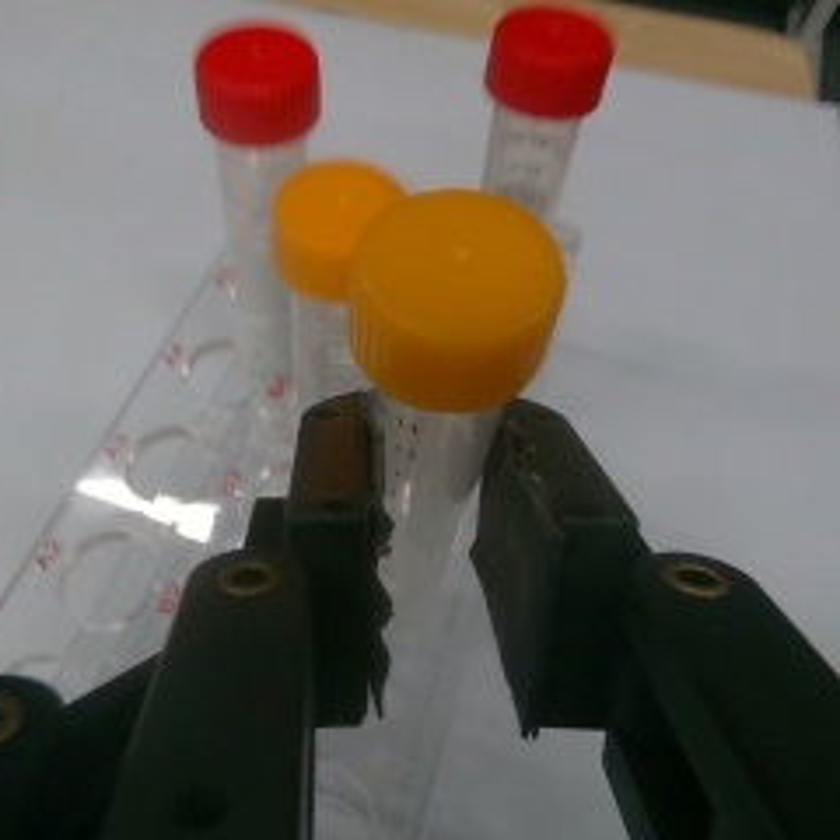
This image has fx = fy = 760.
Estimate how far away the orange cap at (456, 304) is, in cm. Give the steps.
Real size ≈ 1.8 cm
Edge pixels: (456, 190), (456, 411)
Size in pixels = 411 - 190 = 221 px
Distance from the camera = focal length · real size / size in pixels = 760 · 1.8 / 221 = 6.2 cm
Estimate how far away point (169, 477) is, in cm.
14.9
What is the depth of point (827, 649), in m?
0.198
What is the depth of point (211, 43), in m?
0.125
